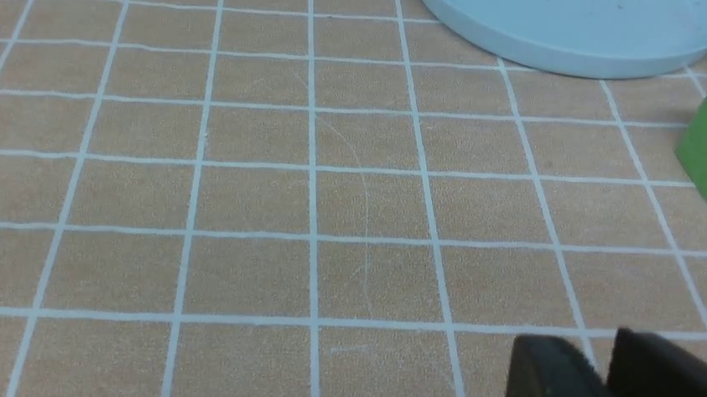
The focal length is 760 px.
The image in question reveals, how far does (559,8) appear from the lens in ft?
1.400

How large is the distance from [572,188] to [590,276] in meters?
0.048

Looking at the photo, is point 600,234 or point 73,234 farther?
point 600,234

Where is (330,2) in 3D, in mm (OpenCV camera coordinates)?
(-13, -107, 411)

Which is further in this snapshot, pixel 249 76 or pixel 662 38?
pixel 662 38

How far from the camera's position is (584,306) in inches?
11.22

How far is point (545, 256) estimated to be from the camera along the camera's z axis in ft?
0.985

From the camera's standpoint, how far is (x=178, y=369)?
245 millimetres

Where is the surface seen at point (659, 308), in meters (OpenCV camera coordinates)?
(0.112, 0.041, 0.289)

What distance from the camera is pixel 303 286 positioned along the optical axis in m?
0.275

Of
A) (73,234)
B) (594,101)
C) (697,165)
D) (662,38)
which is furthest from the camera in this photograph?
(662,38)

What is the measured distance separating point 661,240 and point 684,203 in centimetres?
2.8

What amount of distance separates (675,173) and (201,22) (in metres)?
0.235

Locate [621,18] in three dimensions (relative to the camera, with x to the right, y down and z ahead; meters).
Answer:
(0.144, -0.098, 0.425)

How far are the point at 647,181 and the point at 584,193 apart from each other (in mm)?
31

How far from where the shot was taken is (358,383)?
250mm

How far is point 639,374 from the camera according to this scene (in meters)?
0.107

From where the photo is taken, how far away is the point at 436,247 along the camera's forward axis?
297mm

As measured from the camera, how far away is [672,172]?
34.3 centimetres

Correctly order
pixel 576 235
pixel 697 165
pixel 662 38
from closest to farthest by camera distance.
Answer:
pixel 576 235 < pixel 697 165 < pixel 662 38

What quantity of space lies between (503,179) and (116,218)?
0.528 feet

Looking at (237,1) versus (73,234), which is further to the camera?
(237,1)

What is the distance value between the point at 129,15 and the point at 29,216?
0.142 meters
